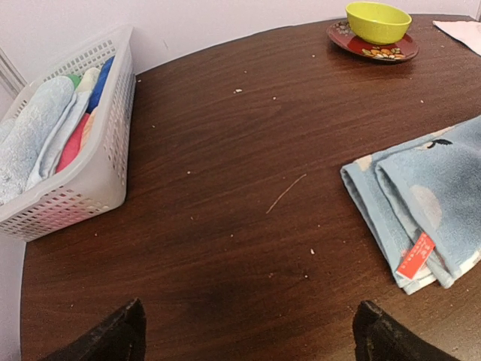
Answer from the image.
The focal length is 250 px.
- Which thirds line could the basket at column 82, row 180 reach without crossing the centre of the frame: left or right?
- left
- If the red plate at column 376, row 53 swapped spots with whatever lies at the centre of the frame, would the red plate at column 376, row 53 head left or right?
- left
